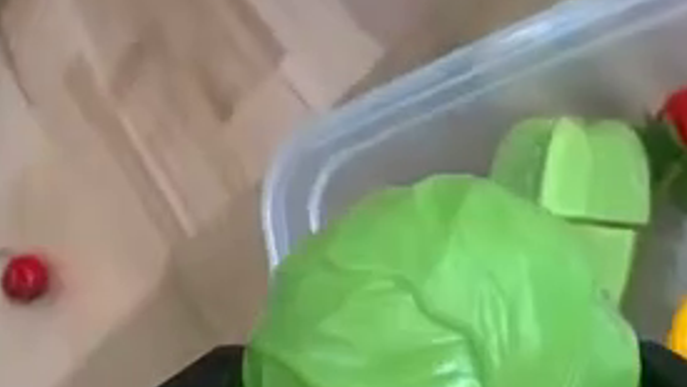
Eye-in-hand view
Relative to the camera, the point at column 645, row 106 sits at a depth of 24.3 centimetres.
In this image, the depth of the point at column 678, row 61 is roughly 22.8 centimetres.
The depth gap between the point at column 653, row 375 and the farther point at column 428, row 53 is 22.3 centimetres.
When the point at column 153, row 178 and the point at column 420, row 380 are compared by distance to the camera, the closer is the point at column 420, row 380.
